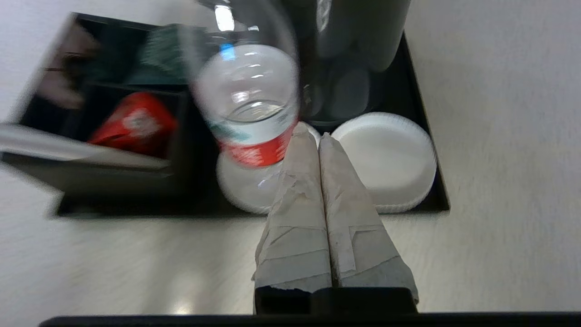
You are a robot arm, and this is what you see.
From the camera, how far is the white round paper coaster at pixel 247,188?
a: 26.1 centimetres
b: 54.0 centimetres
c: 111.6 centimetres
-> a
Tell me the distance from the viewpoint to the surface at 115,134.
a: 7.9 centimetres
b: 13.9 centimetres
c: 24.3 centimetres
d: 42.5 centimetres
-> c
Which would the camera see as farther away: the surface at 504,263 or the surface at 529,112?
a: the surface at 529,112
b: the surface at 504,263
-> a
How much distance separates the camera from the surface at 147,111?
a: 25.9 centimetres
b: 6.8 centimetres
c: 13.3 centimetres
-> a
